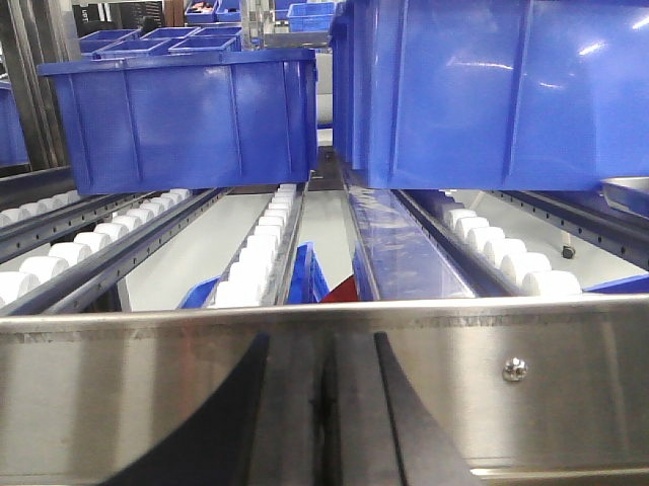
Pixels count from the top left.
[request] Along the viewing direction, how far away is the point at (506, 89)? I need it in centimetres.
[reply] About 44 centimetres
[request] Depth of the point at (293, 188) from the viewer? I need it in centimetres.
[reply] About 67 centimetres
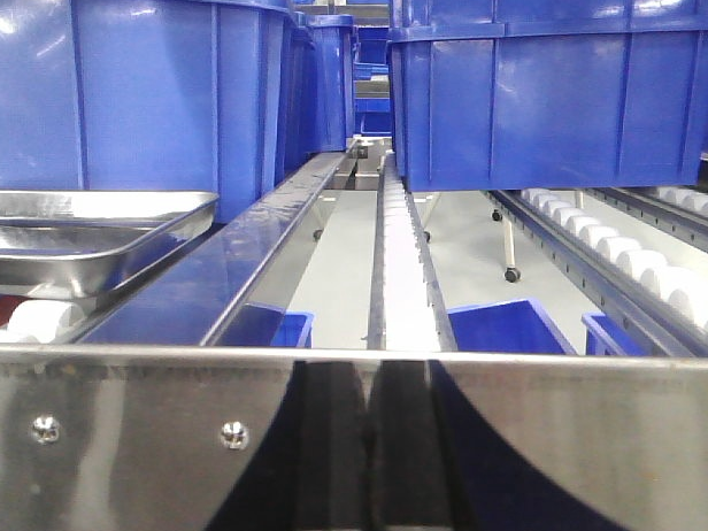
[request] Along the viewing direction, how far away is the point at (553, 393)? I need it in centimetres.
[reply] About 15 centimetres
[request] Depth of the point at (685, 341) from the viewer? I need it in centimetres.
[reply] About 29 centimetres
